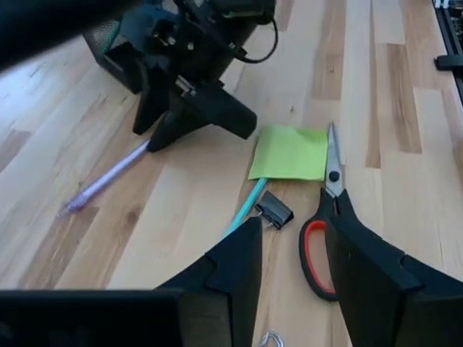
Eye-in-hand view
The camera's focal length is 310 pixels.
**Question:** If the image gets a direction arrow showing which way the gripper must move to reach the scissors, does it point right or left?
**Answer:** Right.

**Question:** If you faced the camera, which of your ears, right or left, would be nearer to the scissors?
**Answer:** Left.

